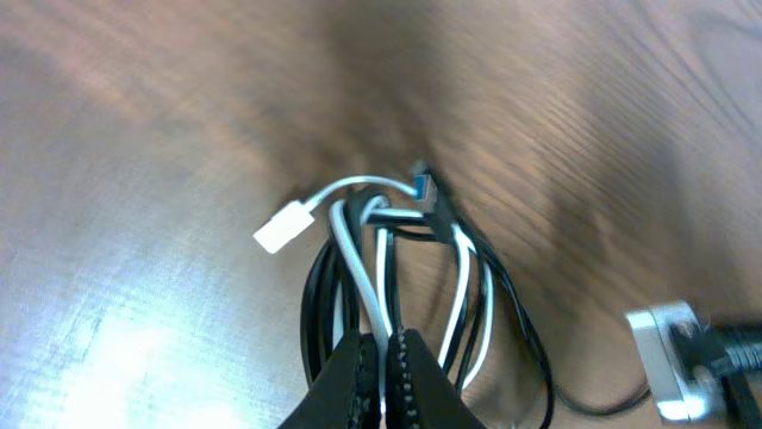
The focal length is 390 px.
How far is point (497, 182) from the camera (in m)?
0.238
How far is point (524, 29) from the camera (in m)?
0.244
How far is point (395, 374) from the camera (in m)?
0.080
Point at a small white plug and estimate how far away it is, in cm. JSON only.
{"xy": [292, 219], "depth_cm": 19.6}
